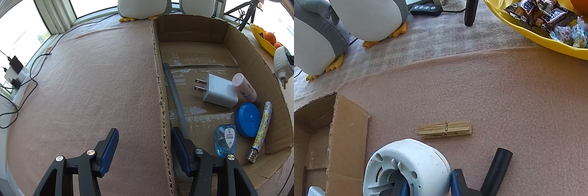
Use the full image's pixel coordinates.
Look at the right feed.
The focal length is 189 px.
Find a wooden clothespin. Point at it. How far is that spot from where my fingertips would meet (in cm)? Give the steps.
Where the fingertips would meet: pixel (431, 178), depth ≈ 12.9 cm
Wooden clothespin: pixel (444, 130), depth ≈ 20.1 cm
Forward = object depth − fingertip depth = 20.1 − 12.9 = 7.2 cm
Right of the fingertips ≈ 1.5 cm
Down from the fingertips ≈ -3.2 cm
Straight-line distance = √(forward² + right² + down²) = √(7.2² + 1.5² + (-3.2)²) = 8.0 cm
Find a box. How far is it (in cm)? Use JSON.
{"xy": [350, 146], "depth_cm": 21.5}
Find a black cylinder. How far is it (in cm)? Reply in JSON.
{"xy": [496, 176], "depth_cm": 16.0}
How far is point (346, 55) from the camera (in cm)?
38.4
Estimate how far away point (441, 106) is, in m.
0.228
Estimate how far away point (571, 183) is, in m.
0.137
